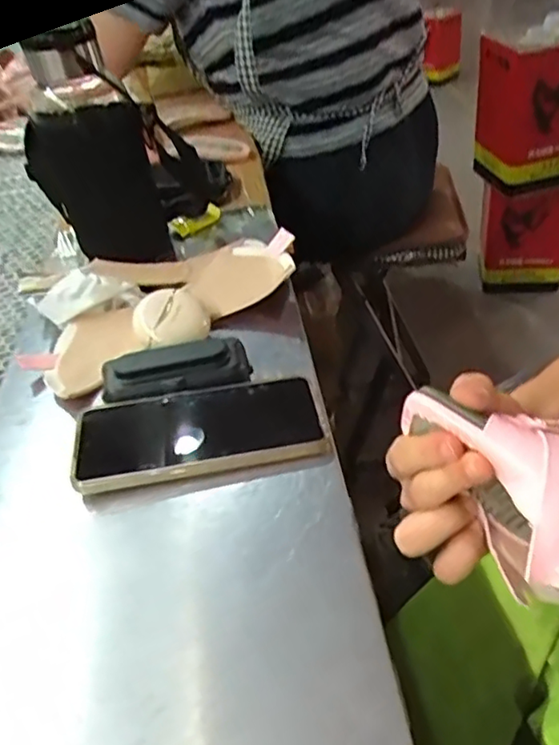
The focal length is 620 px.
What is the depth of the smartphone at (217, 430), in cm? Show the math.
Opposite edges: (73, 454), (317, 413)
Physical size parallel to the image plane ~ 16.8 cm
Size in pixels = sqrt((317 - 73)**2 + (454 - 413)**2) = 247 px
Depth = focal length * physical size / size in pixels = 620 * 16.8 / 247 = 42.2 cm
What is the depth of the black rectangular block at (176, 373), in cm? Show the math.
Opposite edges: (102, 380), (246, 356)
Physical size parallel to the image plane ~ 10.9 cm
Size in pixels = sqrt((246 - 102)**2 + (380 - 356)**2) = 146 px
Depth = focal length * physical size / size in pixels = 620 * 10.9 / 146 = 46.3 cm
